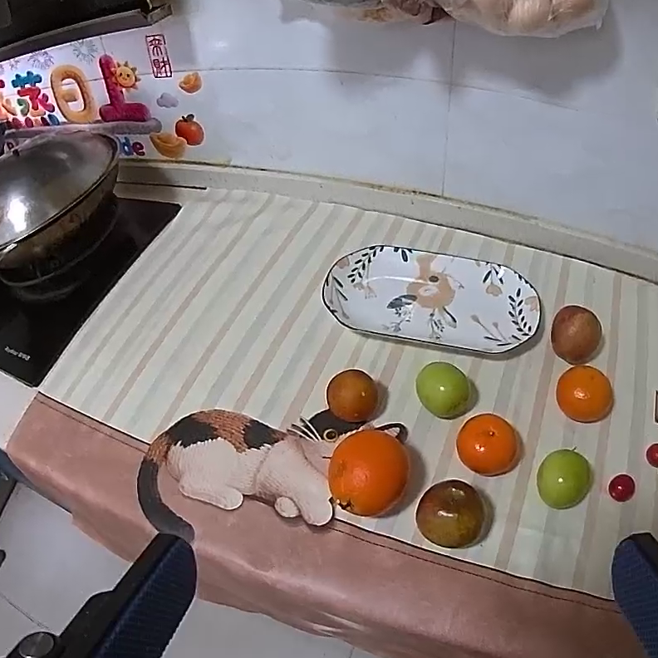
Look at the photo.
**If one sentence says the wok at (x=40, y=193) is not left of centre and another says the wok is not right of centre, which sentence is wrong, the first or the second?**
the first

**Scanning this image right to left, as in Arabic, would you reach the wok before or after the centre?**
after

